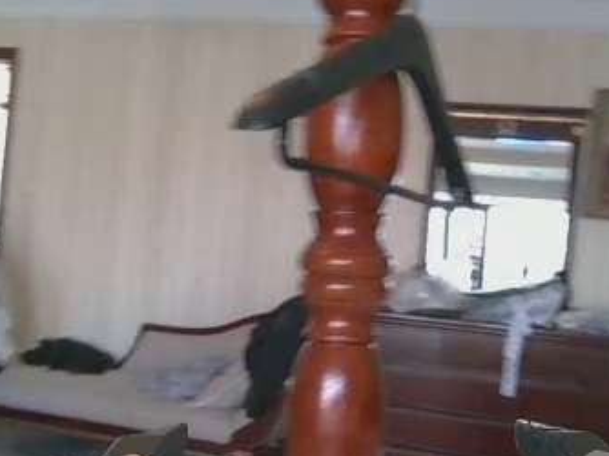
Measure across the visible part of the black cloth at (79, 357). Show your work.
Physical size: about 46.4 cm
Opposite edges: (31, 348), (117, 364)
Size in pixels = sqrt((117 - 31)^2 + (364 - 348)^2) = 87 px
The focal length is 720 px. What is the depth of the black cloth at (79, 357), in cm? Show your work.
Depth = focal length * physical size / size in pixels = 720 * 46.4 / 87 = 384.0 cm
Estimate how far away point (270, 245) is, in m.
3.79
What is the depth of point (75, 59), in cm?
405.8
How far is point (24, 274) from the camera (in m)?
4.09
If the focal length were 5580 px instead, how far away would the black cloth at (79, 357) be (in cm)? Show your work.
Depth = focal length * physical size / size in pixels = 5580 * 46.4 / 87 = 2976.0 cm
